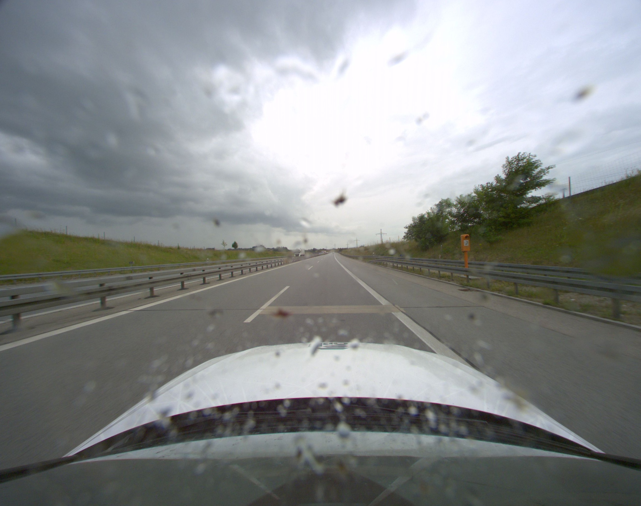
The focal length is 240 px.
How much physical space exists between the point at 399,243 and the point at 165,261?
116ft

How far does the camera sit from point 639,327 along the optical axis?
4.45 meters

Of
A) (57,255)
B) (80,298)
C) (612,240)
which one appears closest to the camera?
(80,298)

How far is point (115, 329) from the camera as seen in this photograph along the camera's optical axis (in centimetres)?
490

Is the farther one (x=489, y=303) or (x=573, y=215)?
(x=573, y=215)

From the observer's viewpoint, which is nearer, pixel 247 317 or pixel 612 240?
pixel 247 317

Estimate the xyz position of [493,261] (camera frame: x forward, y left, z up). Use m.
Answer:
(13.61, -9.58, -0.53)

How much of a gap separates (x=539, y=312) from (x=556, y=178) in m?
15.8

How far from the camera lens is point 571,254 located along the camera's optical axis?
9.84 metres

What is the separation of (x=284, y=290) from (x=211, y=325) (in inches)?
188

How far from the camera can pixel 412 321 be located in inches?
206

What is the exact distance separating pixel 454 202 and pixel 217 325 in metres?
24.1

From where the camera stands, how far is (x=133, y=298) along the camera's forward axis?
9.73m

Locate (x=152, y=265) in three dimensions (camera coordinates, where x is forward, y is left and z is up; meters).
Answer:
(27.87, 20.01, -1.63)

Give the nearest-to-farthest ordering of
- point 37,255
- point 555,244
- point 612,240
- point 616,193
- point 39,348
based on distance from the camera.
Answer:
point 39,348 < point 612,240 < point 555,244 < point 616,193 < point 37,255

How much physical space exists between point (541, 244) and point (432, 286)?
266 inches

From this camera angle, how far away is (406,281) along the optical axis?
12.5 m

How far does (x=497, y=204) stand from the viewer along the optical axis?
16881 mm

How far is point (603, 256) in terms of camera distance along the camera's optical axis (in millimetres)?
8706

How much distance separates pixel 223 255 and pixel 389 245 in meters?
36.9

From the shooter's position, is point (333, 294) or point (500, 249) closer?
point (333, 294)

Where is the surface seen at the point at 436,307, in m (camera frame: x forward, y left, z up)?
(6.53, -3.03, -1.50)

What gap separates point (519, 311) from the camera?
5.96 metres
